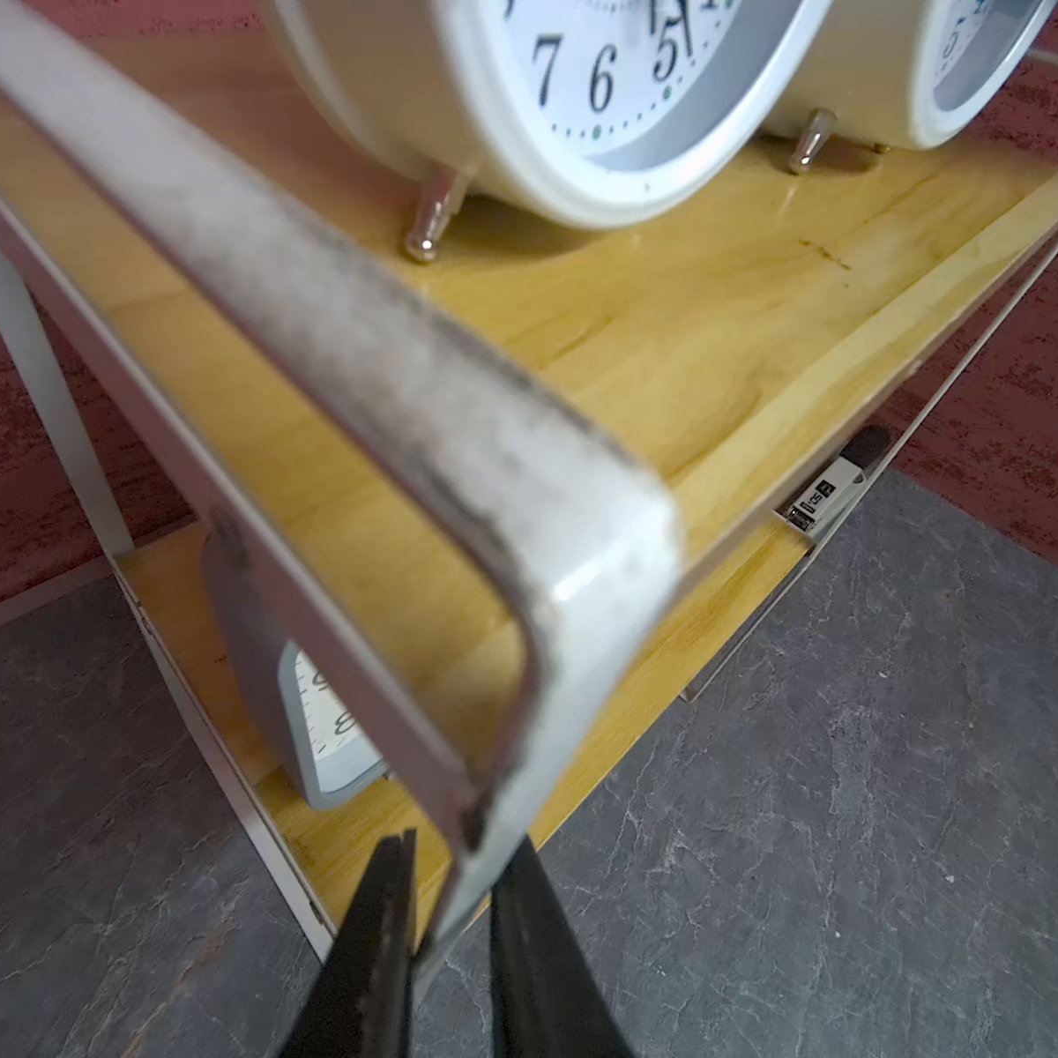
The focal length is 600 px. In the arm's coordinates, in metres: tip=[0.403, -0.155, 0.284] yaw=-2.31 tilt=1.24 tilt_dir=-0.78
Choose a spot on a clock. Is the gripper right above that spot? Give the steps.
Clock: pixel (580, 108)
Going straight down, the gripper lands at: (454, 860)
Offset right in the image ≈ 0.010 m
Offset up in the image ≈ 0.074 m
Image right, in the arm's axes = (cos(yaw), sin(yaw)) = (cos(-2.31), sin(-2.31)) = (-0.674, -0.739)
Image up, in the arm's axes = (-sin(yaw), cos(yaw)) = (0.739, -0.674)
Move = offset right × image right + offset up × image up = 0.010 × (-0.674, -0.739) + 0.074 × (0.739, -0.674) = (0.048, -0.057) m
New position = tip + move = (0.403, -0.155) + (0.048, -0.057) = (0.451, -0.212) m
Length of the move = √(0.048² + (-0.057)²) = 0.075 m
Lined up (within 0.02 m)? 0.075 ≥ 0.02, so no
